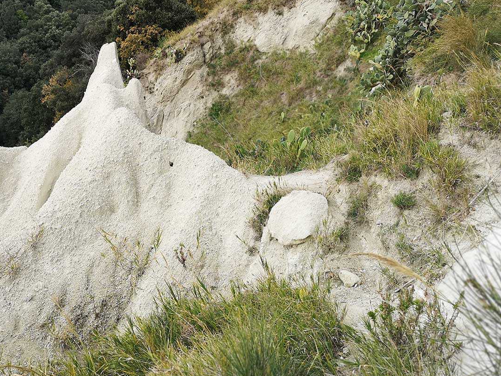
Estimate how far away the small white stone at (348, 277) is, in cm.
426.6
